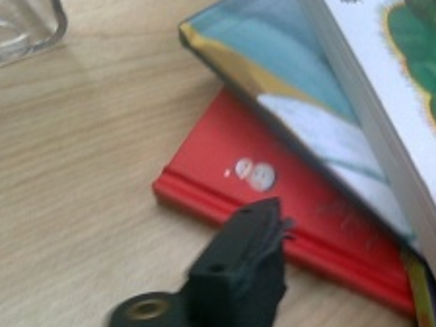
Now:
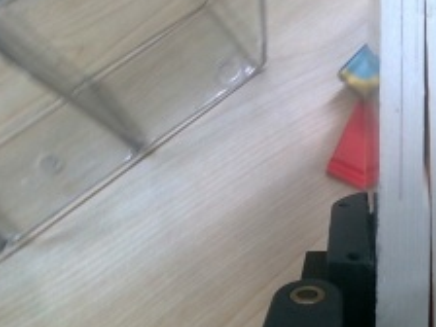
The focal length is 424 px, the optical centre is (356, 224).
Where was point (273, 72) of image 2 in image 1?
[84, 51]
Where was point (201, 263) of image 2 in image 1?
out of view
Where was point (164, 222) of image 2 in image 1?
out of view
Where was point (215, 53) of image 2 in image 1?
out of view
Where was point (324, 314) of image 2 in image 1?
on the gripper
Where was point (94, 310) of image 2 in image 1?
out of view
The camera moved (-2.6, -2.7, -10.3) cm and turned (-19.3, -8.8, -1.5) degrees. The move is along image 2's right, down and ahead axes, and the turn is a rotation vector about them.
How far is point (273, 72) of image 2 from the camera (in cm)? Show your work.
Match in image 1: (84, 51)
Lens distortion: small
With the camera's turn undone = (84, 51) rotated by (19.3, 8.8, 1.5) degrees = (128, -131)
Parallax in y = -131 - 72 = -203 px
Pixels from centre = -131 - 224 = -355 px
Depth = (focal length * move down - pixels from centre * move ahead) / parallax = (424 * (-2.7) - (-355) * (-10.3)) / (-203) = (-1144.8 - 3656.5) / (-203) = -4801.3 / (-203) = 23.7 cm
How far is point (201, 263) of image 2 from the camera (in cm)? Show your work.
Match in image 1: out of view, so can't triangulate
Estimated depth ≈ 22.6 cm
